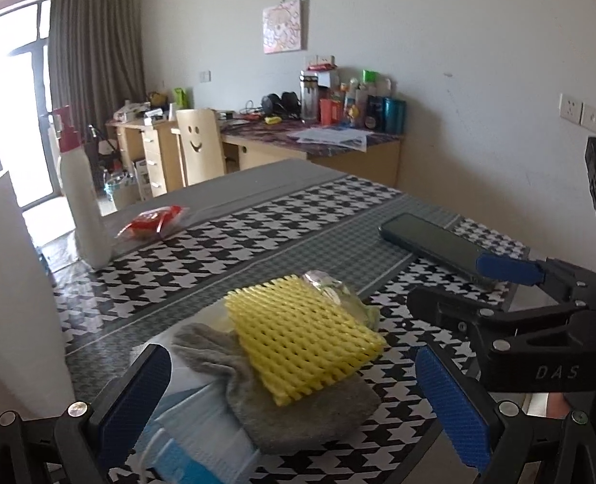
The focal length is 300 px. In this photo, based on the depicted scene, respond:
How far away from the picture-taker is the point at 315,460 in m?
0.143

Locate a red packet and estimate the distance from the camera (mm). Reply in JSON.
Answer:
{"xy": [153, 221], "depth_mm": 364}

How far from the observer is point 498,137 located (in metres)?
0.848

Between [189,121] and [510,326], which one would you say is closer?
[510,326]

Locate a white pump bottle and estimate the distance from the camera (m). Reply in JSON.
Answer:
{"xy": [85, 209], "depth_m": 0.271}

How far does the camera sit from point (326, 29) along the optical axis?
114.1 cm

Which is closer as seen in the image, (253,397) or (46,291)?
(253,397)

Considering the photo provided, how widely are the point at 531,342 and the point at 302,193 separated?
439mm

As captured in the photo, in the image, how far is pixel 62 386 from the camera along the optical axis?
0.145 metres

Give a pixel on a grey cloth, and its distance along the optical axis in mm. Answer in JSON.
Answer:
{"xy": [294, 427], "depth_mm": 125}

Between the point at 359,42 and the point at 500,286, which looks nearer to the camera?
the point at 500,286

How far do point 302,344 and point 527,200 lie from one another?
3.625 ft

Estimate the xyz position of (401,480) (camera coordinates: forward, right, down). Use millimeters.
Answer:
(126, 63, 141)

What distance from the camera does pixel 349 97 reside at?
1.138 metres

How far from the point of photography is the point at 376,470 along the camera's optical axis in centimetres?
13.4

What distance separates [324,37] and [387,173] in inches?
29.31

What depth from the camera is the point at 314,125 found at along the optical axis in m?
1.143

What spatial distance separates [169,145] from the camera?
64.13 inches

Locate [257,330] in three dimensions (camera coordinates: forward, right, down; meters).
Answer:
(0.171, -0.024, 0.053)

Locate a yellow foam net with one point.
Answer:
(301, 337)

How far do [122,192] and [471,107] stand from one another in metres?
2.510
